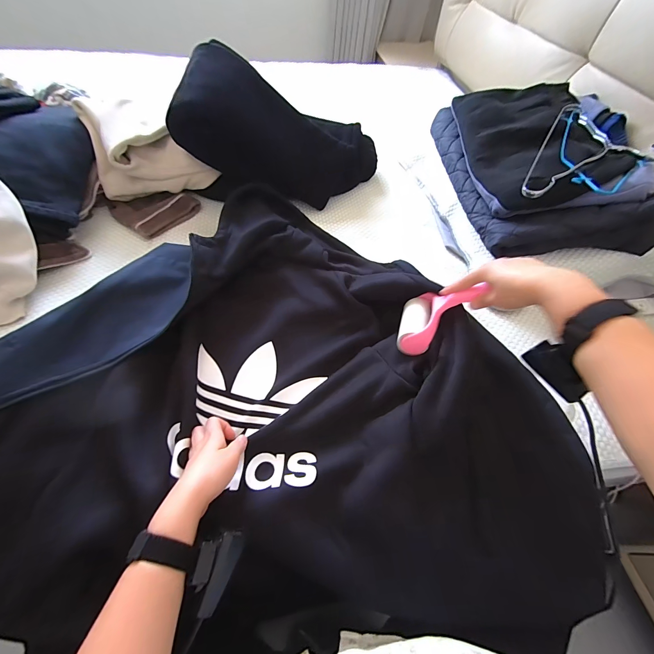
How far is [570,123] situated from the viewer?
2.376 feet

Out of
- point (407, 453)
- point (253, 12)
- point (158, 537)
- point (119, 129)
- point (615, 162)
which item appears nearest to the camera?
point (158, 537)

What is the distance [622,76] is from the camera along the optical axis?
0.755 m

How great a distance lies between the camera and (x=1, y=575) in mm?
379

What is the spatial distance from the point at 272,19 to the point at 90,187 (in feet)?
5.132

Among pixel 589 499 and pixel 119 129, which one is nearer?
pixel 589 499

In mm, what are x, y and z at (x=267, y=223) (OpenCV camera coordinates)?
(-122, -213, 640)

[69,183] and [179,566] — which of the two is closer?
[179,566]

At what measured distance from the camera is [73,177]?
2.111ft

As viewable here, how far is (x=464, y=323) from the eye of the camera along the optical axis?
0.482m

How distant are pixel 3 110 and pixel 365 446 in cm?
94.9

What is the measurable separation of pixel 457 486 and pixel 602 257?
0.550 meters

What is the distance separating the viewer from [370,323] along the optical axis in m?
0.566

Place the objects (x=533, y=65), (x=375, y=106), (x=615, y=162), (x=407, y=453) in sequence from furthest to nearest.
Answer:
(x=375, y=106), (x=533, y=65), (x=615, y=162), (x=407, y=453)

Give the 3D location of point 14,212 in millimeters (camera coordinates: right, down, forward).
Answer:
(-561, -206, 557)

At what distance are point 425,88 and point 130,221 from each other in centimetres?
128.3

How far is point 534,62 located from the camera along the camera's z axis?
96.7 cm

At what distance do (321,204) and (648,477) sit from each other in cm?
76.8

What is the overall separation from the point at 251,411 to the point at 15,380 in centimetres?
31.9

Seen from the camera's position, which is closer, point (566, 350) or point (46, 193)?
point (566, 350)

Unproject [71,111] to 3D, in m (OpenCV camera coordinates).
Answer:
(-0.587, -0.495, 0.712)

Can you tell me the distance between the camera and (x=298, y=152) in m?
0.770

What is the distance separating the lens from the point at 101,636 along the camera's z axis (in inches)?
9.85
